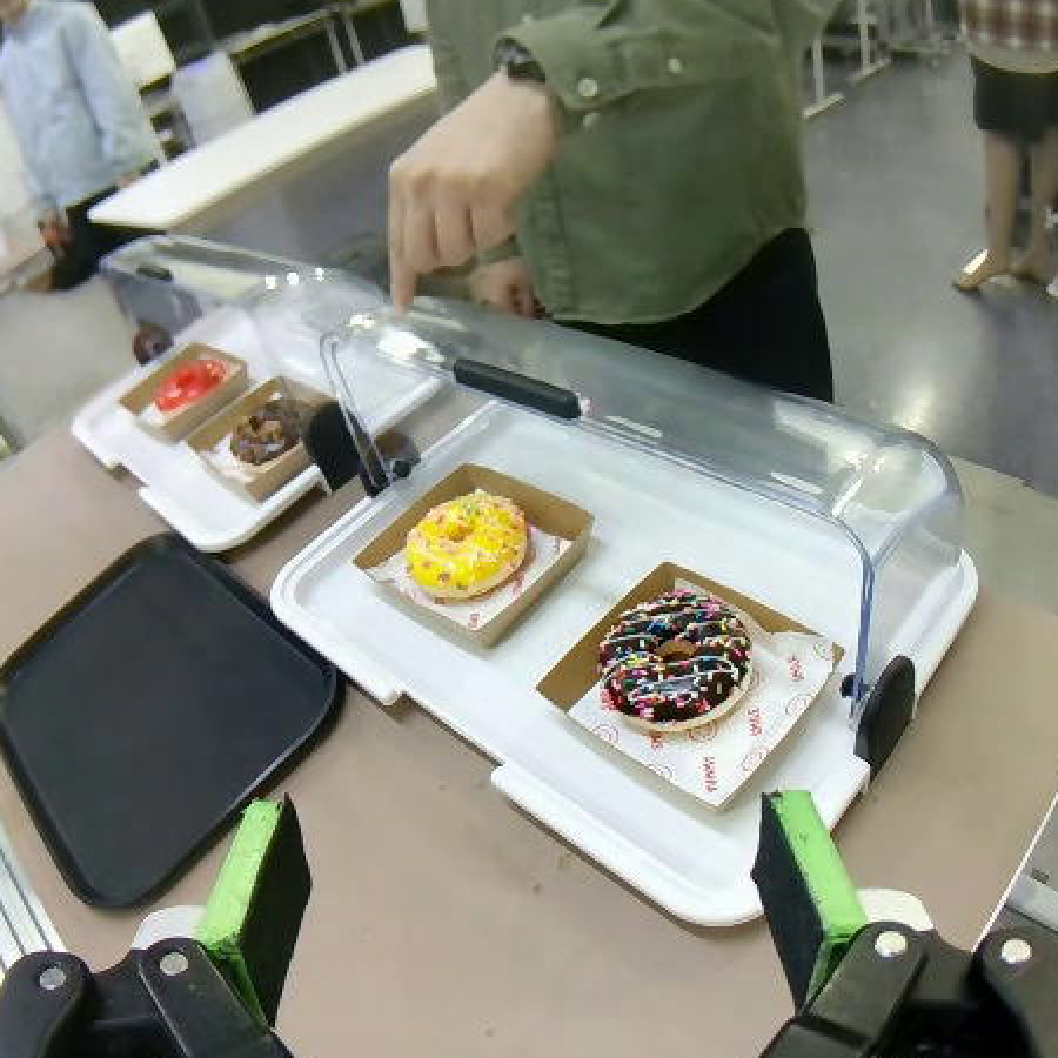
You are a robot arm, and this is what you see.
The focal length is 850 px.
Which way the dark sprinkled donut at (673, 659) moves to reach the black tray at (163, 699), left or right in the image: left.
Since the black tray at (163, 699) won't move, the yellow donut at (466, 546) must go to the left in the image to meet it.
